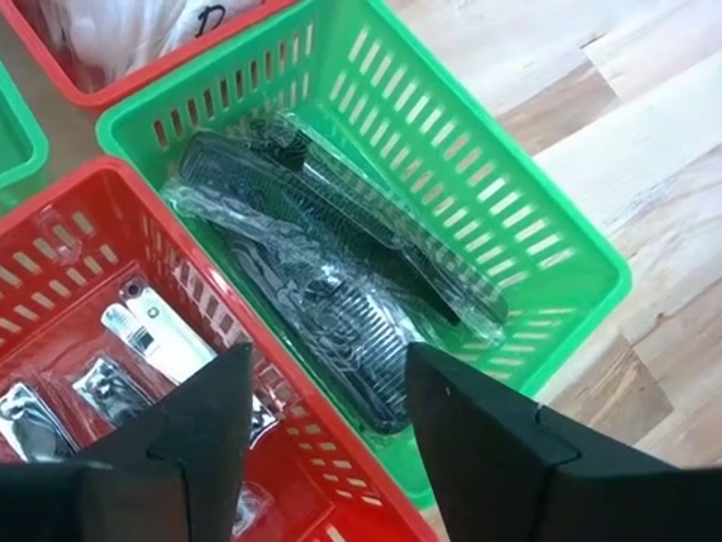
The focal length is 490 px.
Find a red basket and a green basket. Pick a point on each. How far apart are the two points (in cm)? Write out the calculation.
Red basket: at (95, 232), depth ≈ 16.5 cm
Green basket: at (331, 62), depth ≈ 20.4 cm
Difference in the image plane ≈ 11.2 cm
Depth difference = 20.4 - 16.5 = 3.9 cm
Distance = √(difference in the image plane² + depth difference²) = √(11.2² + 3.9²) = 11.9 cm
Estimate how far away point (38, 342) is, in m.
0.181
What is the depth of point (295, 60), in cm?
19.3
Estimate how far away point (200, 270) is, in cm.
14.1
